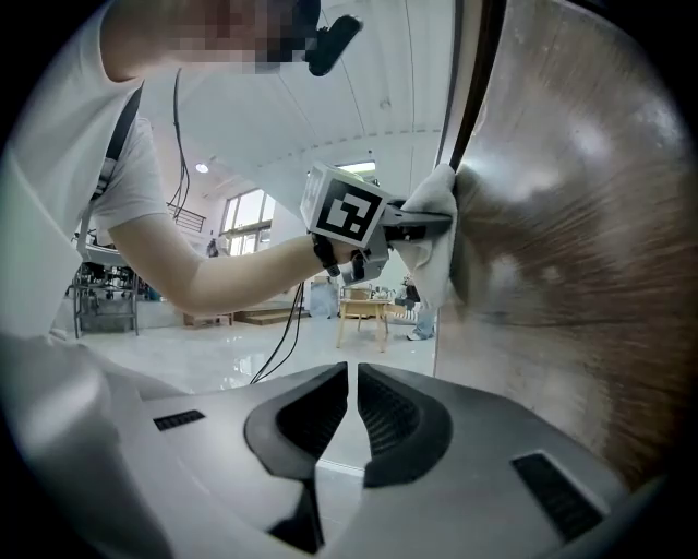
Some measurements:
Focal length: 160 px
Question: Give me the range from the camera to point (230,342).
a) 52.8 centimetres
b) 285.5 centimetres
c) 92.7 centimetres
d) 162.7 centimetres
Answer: d)

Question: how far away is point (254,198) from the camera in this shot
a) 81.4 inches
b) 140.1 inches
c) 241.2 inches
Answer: c)

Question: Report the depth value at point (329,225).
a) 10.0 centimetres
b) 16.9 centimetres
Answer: b)

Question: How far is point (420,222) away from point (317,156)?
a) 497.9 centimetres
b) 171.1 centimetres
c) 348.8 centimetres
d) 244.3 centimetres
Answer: c)

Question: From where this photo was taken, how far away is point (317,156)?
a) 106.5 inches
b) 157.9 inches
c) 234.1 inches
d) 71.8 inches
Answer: a)

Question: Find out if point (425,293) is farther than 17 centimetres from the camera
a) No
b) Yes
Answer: b)

